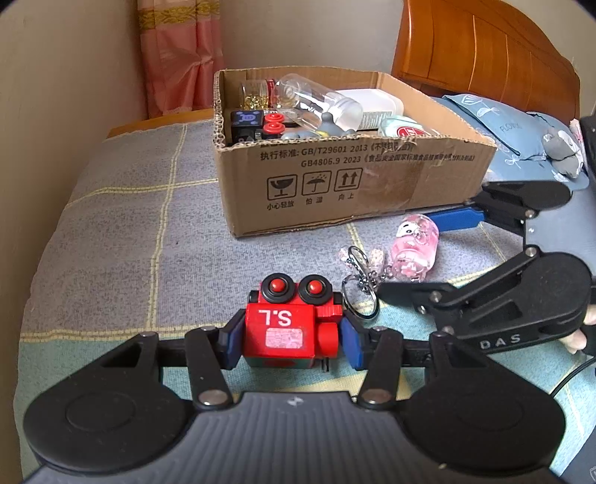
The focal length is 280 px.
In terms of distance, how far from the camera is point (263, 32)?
78.0cm

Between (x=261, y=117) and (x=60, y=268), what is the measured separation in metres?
0.23

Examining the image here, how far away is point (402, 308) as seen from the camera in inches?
6.89

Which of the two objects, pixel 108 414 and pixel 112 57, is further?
pixel 112 57

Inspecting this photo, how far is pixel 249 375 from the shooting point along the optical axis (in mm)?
141

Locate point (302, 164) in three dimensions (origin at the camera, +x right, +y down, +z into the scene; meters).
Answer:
(0.005, -0.054, 0.168)

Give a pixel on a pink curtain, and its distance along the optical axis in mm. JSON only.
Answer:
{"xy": [179, 56], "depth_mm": 553}

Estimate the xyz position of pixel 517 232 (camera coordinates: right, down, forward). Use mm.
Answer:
(157, -13, 149)

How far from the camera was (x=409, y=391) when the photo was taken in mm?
137

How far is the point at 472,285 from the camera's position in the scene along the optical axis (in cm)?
12.2

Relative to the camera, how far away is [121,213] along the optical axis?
0.21m

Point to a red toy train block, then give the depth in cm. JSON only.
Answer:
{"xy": [291, 331], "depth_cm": 12.7}

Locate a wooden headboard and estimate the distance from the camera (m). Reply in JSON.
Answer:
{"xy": [484, 48], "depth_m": 0.753}

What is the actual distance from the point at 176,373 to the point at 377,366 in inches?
4.55

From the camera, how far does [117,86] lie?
1.488ft

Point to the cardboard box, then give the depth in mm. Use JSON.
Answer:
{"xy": [373, 186], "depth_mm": 199}

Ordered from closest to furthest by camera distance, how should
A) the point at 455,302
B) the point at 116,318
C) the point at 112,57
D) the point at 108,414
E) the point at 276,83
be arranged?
the point at 108,414, the point at 455,302, the point at 116,318, the point at 276,83, the point at 112,57

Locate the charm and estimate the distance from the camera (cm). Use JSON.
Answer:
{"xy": [412, 246], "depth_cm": 18.1}

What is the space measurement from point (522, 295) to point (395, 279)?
0.09 metres

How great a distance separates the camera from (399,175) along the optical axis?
197 mm

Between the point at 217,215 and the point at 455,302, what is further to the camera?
the point at 217,215

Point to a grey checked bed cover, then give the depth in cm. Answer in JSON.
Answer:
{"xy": [130, 223], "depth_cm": 20.6}

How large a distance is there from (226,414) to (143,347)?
0.05 meters
